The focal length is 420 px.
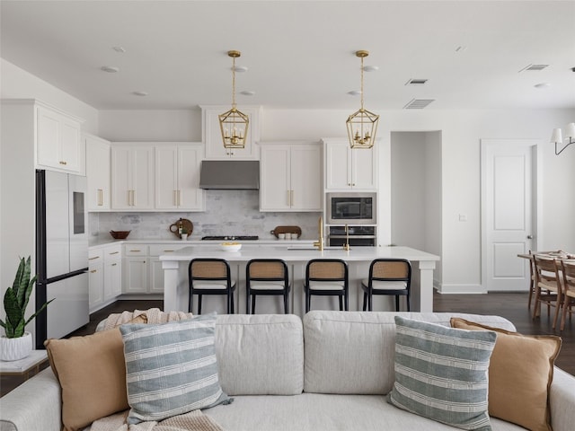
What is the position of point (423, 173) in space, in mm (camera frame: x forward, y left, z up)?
(7832, -2555, 784)

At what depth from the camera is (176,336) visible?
1.87 metres

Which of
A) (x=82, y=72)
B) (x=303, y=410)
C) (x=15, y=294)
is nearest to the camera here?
(x=303, y=410)

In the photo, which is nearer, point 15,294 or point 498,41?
point 15,294

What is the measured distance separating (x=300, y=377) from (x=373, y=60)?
3.55 m

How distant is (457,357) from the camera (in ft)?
5.79

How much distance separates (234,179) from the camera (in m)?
6.39

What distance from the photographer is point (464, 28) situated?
3662mm

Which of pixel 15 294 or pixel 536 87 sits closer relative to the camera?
pixel 15 294

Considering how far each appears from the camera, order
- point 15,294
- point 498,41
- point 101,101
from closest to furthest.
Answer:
point 15,294 < point 498,41 < point 101,101

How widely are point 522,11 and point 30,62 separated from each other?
15.7 feet

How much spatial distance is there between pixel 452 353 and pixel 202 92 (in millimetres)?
4933

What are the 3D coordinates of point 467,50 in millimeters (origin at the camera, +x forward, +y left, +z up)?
(4184, -1806, 1653)

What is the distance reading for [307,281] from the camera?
13.1 ft

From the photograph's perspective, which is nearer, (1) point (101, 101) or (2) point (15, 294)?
(2) point (15, 294)

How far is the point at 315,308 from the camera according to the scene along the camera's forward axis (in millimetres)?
4332

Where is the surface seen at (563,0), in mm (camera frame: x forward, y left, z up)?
(3145, -2082, 1621)

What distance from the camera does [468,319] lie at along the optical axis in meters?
2.19

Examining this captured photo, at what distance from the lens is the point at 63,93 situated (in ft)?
18.5

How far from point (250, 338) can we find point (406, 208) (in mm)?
6338

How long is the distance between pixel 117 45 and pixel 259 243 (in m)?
3.31

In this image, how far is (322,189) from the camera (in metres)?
6.52

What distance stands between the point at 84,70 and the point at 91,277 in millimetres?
2536
